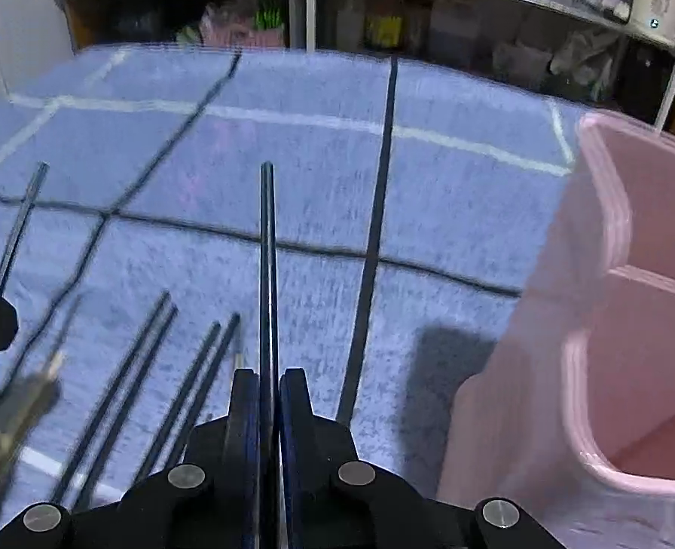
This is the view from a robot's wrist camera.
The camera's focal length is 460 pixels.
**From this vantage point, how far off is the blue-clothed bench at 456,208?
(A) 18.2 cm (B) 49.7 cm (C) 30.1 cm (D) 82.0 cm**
C

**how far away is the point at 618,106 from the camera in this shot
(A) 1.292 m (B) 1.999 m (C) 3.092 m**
A

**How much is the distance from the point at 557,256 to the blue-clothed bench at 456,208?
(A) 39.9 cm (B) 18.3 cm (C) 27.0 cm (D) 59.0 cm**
B

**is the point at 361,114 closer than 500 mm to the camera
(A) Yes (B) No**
A

